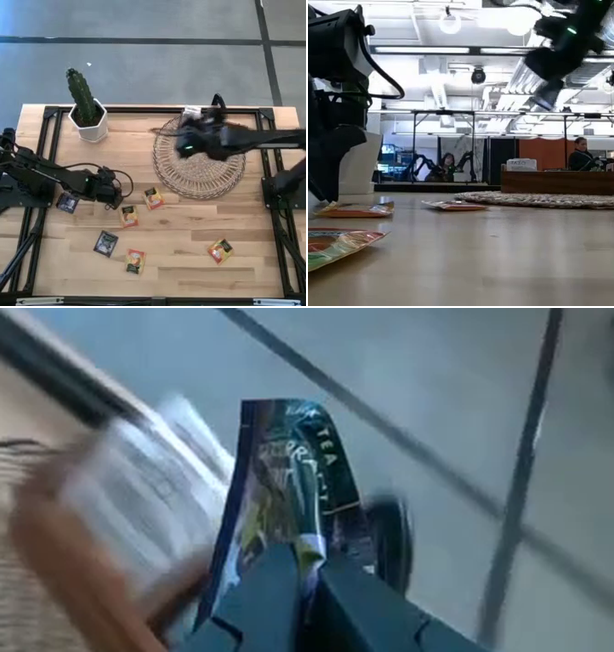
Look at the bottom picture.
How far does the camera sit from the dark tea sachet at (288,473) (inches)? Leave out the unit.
4.9
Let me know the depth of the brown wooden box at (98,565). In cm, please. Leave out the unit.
27.0
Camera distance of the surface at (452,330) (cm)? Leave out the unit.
254.2
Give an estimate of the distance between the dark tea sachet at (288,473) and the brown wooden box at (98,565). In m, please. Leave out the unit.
0.177
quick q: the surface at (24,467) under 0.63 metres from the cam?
yep
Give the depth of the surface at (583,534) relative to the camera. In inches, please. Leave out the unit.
87.5
